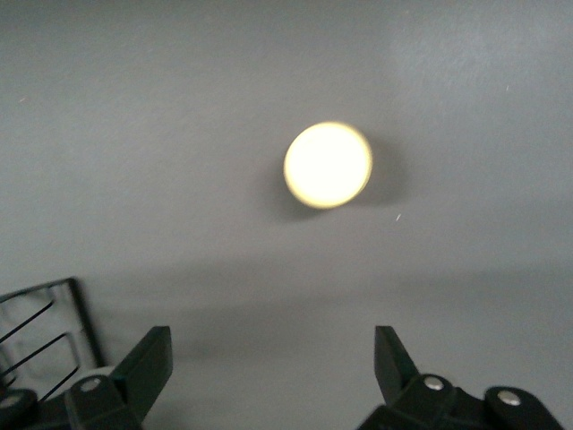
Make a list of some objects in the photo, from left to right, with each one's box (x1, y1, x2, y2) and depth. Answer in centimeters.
1. black wire rack: [0, 278, 107, 400]; 38.1 cm
2. round white object: [284, 122, 372, 209]; 23.9 cm

